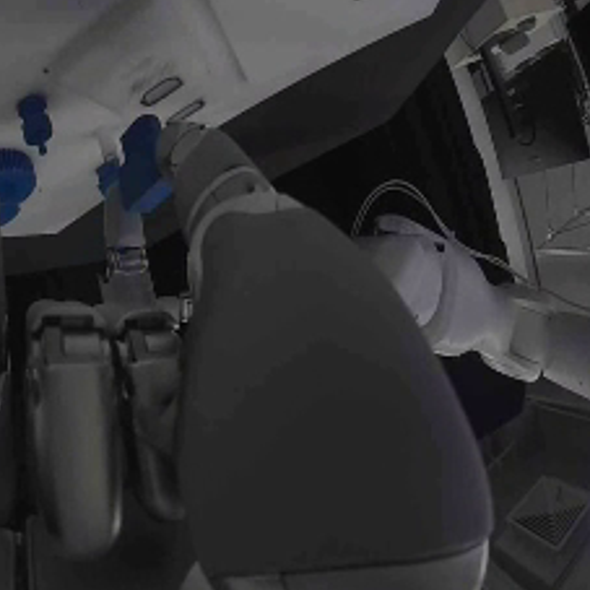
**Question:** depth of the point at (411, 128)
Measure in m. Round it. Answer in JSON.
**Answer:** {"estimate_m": 1.17}

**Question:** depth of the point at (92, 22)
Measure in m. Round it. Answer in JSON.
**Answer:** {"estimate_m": 0.10}

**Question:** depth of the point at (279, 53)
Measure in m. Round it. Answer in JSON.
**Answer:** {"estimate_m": 0.19}

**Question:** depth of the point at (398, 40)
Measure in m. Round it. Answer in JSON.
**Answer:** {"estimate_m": 0.28}

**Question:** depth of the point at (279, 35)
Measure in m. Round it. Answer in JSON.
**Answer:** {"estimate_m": 0.17}

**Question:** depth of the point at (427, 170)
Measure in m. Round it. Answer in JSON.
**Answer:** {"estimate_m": 1.19}

